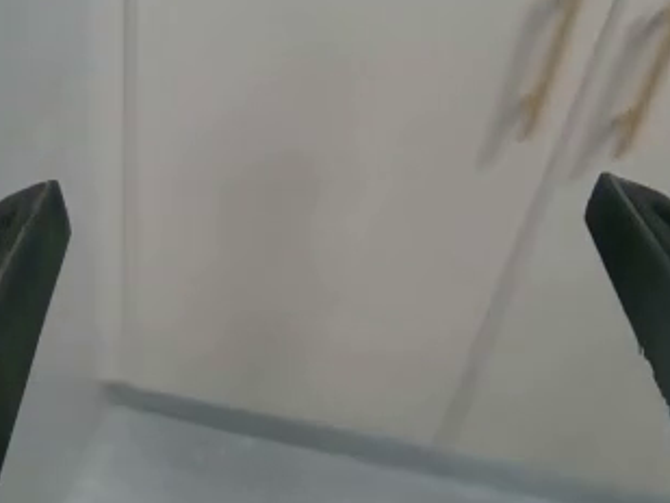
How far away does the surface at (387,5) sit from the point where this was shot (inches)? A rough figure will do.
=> 22 inches
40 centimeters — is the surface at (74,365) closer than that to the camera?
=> no
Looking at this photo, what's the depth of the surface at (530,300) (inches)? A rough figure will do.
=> 29 inches
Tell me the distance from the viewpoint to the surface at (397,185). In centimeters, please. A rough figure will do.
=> 67 centimeters
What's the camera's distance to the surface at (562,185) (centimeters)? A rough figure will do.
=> 66 centimeters
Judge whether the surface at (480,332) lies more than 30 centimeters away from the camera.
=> yes
